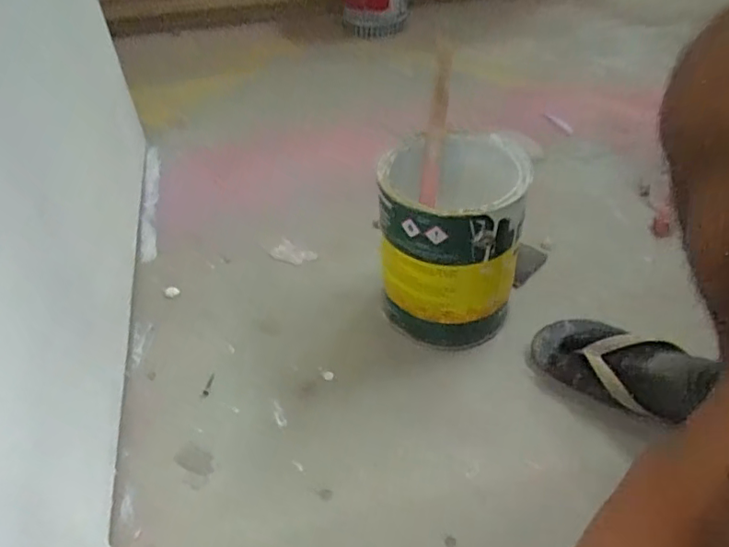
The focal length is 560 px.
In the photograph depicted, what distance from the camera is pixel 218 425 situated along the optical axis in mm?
620

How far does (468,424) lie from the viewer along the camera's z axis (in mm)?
611

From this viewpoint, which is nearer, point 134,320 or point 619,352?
point 619,352

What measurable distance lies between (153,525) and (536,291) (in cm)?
53.8

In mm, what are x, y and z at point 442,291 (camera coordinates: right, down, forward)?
(86, 20, 618)

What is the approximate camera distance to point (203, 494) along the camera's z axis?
562mm

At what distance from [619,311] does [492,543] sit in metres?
0.42

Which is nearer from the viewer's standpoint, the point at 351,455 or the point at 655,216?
the point at 351,455

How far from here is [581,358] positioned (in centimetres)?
62.9

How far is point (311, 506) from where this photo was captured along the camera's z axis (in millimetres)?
545

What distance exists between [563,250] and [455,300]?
10.37 inches

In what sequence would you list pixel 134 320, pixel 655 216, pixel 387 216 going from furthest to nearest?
pixel 655 216 > pixel 134 320 > pixel 387 216

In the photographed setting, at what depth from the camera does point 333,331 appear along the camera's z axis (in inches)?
27.89

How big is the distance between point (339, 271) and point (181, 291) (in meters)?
0.22

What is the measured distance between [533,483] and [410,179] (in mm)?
354

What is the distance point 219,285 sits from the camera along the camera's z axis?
2.564 feet

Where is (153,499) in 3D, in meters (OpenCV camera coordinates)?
(-0.211, 0.225, 0.560)

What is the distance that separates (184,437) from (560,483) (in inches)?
15.54

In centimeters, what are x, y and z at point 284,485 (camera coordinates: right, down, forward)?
(-8.0, 21.3, 56.4)

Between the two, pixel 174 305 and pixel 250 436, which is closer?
pixel 250 436

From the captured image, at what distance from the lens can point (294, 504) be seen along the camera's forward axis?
546 millimetres

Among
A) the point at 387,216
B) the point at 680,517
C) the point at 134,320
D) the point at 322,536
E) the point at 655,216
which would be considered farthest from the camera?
the point at 655,216

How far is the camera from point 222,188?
3.042ft
